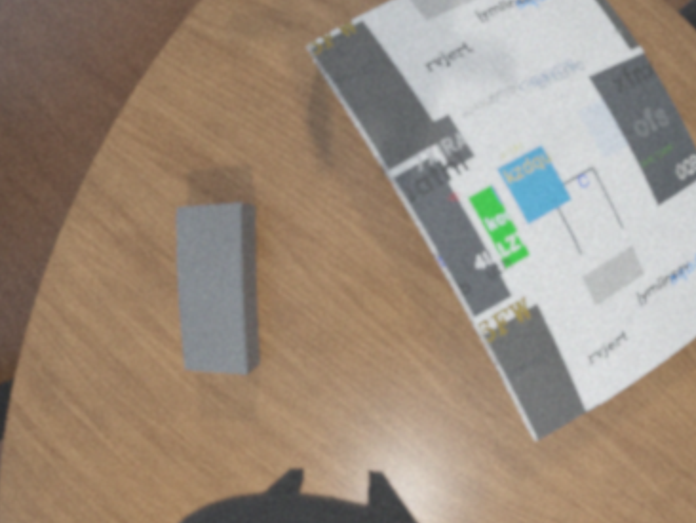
The book seen at 541,174 is at a depth of 18 centimeters.
In the depth comparison of the surface at 33,126 and the surface at 691,522, the closer one is the surface at 691,522.
The block seen at 217,288 and the book seen at 541,174 are 18 centimeters apart.
The camera is separated from the block seen at 217,288 by 21 centimeters.
Looking at the surface at 343,373 and the surface at 82,58, the camera sits closer to the surface at 343,373.
